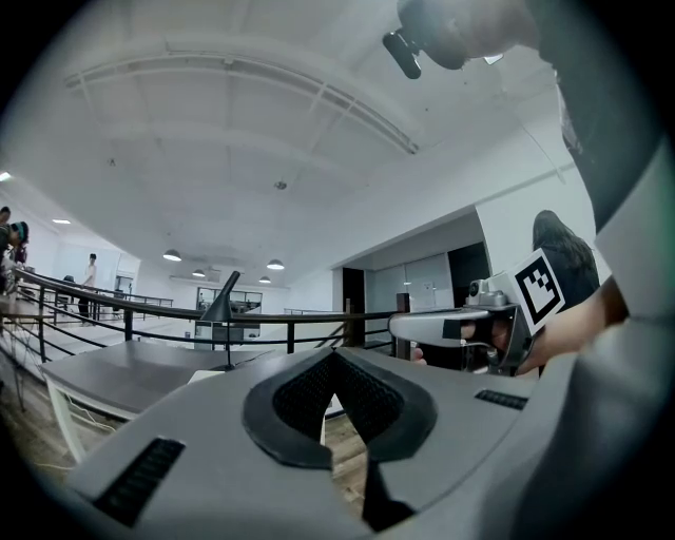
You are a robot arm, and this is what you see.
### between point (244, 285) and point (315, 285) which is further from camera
Point (244, 285), by depth.

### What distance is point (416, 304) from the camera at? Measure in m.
It's 3.91 m away.

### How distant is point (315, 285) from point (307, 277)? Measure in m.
approx 0.43 m

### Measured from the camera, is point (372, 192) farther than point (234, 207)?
no

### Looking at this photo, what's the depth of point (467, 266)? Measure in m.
Roughly 2.95 m from the viewpoint.

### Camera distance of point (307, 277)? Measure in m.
Point (307, 277) sits about 5.26 m away.

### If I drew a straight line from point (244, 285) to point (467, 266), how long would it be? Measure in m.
7.46 m or so.

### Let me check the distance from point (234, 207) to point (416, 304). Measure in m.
Estimated: 5.31 m.

